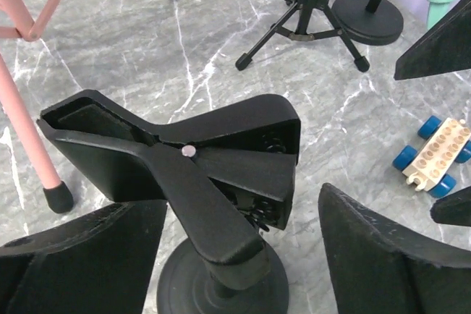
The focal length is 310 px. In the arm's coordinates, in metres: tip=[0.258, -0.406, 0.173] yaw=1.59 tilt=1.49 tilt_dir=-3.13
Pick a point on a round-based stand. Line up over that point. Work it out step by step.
Round-based stand: at (193, 302)
Spot straight below the gripper: (242, 188)
Offset right in the image ≈ -0.023 m
Offset up in the image ≈ -0.030 m
Image right, in the arm's axes = (cos(yaw), sin(yaw)) = (cos(1.59), sin(1.59)) = (-0.019, 1.000)
Image up, in the arm's axes = (-sin(yaw), cos(yaw)) = (-1.000, -0.019)
Move = offset right × image right + offset up × image up = -0.023 × (-0.019, 1.000) + (-0.030) × (-1.000, -0.019) = (0.030, -0.022) m
Target = tip + move = (0.258, -0.406) + (0.030, -0.022) = (0.288, -0.428) m
Distance to move = √(0.030² + (-0.022)²) = 0.037 m
Already lined up (within 0.02 m)? 0.037 ≥ 0.02, so no
